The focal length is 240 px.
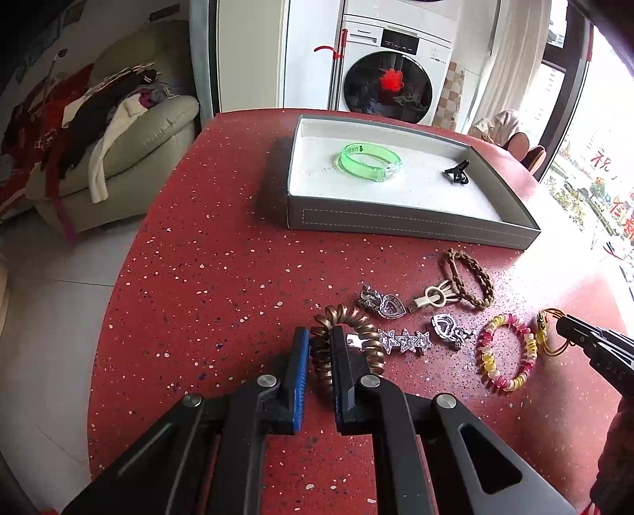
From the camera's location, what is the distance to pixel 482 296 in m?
0.178

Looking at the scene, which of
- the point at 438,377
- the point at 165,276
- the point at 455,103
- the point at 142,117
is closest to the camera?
the point at 438,377

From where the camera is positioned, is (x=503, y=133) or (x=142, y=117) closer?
(x=142, y=117)

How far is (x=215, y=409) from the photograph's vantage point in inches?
2.60

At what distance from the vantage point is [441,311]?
167 mm

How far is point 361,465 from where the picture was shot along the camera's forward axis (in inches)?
4.05

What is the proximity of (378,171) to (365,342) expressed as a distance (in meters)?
0.188

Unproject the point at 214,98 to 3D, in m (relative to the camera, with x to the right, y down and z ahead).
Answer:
(-0.451, -0.740, 0.786)

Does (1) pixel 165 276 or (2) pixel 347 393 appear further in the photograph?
(1) pixel 165 276

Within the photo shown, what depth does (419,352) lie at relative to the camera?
14.7cm

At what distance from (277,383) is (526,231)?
0.927 feet

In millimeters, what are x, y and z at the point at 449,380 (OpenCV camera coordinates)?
(87, 73, 135)

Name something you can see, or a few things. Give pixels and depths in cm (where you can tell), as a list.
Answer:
- green bangle [371, 162]
- grey tray [412, 223]: 19.3 cm
- red speckled table [206, 245]: 18.9 cm
- bronze spiral hair tie [357, 321]
- small black clip [458, 174]: 27.4 cm

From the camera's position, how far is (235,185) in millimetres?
241

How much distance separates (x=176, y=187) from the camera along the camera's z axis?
0.236m

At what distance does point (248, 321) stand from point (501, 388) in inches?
7.45

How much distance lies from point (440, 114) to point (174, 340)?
1.604 metres

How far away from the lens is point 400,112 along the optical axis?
108.8cm
